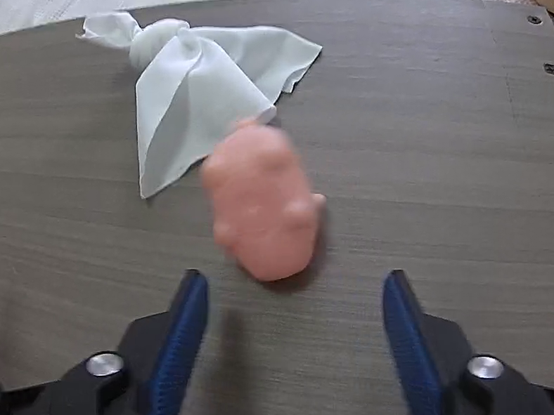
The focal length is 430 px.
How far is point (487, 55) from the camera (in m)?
0.198
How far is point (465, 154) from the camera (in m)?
0.165
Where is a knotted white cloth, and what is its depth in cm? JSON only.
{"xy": [204, 80], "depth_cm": 17.9}
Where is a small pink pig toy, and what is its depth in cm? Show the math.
Position in the image: (266, 207)
Edge pixels: (222, 140), (300, 270)
Size in pixels = sqrt((300 - 222)^2 + (270 - 140)^2) = 152 px
Physical size ≈ 4.8 cm
Distance from the camera = focal length * physical size / size in pixels = 430 * 4.8 / 152 = 13.6 cm
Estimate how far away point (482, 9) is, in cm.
22.3
